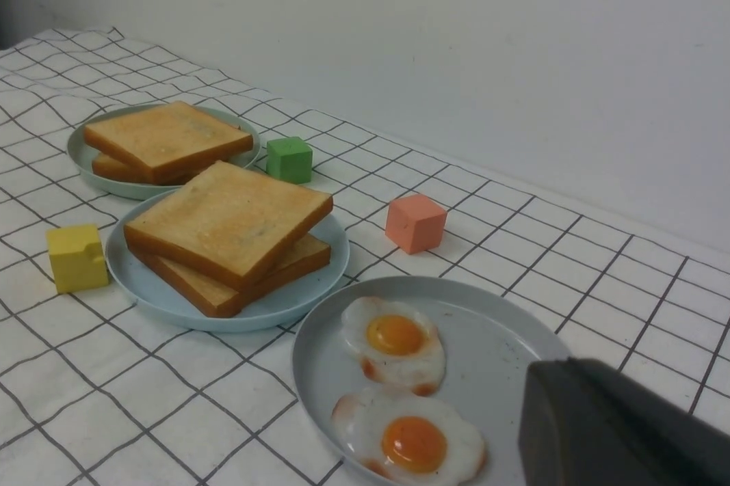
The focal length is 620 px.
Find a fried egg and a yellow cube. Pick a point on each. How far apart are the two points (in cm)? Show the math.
Fried egg: pixel (403, 431), depth ≈ 35.8 cm
Yellow cube: pixel (77, 260), depth ≈ 44.3 cm
Difference in the image plane ≈ 24.1 cm
Depth difference = 44.3 - 35.8 = 8.5 cm
Total distance = √(difference in the image plane² + depth difference²) = √(24.1² + 8.5²) = 25.6 cm
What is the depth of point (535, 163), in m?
0.620
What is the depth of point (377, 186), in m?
0.614
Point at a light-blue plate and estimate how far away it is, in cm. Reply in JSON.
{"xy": [290, 301], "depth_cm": 46.1}
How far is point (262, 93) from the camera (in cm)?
78.2
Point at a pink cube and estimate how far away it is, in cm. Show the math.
Pixel: (414, 216)
Opposite edges: (411, 253), (420, 194)
Size in pixels = √((420 - 411)² + (253 - 194)²) = 60 px
Actual size ≈ 5.2 cm
Distance = focal length × actual size / size in pixels = 620 × 5.2 / 60 = 53.7 cm
